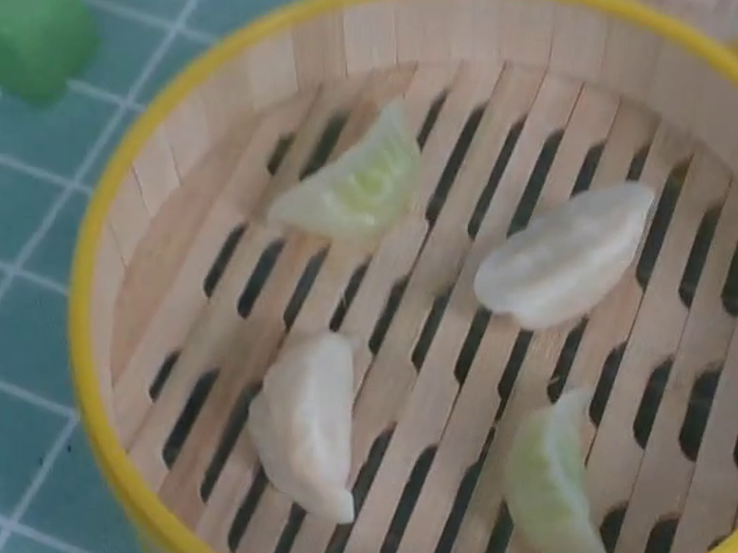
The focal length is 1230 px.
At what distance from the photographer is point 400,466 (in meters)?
0.361

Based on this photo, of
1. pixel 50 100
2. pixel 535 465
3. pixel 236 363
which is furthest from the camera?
pixel 50 100

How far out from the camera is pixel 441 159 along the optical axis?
422 millimetres

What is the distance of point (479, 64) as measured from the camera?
43.6 cm

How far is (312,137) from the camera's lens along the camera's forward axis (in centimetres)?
42.3

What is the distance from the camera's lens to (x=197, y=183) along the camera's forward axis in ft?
1.367

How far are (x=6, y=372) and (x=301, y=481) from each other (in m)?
0.133

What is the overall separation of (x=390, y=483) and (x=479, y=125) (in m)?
0.135

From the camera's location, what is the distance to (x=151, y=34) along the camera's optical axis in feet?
1.630

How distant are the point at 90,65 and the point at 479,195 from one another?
6.95 inches

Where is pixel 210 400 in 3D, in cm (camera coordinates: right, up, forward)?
(-4.9, -3.8, 37.6)

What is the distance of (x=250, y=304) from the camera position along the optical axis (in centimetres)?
40.1

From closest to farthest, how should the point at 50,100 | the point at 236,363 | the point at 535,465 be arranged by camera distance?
the point at 535,465 → the point at 236,363 → the point at 50,100

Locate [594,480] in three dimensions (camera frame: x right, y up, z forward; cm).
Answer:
(6.5, -5.9, 35.2)

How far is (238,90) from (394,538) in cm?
15.7

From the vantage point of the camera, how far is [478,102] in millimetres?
432

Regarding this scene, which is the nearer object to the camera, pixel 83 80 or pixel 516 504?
pixel 516 504

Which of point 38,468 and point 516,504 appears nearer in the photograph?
point 516,504

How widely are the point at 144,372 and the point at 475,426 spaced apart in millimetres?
104

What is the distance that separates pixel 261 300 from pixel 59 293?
0.085 m

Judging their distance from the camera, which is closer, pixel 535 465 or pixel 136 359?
pixel 535 465

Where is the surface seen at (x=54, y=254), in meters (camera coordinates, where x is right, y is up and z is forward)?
(-0.113, 0.008, 0.444)

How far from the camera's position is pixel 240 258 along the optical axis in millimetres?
402
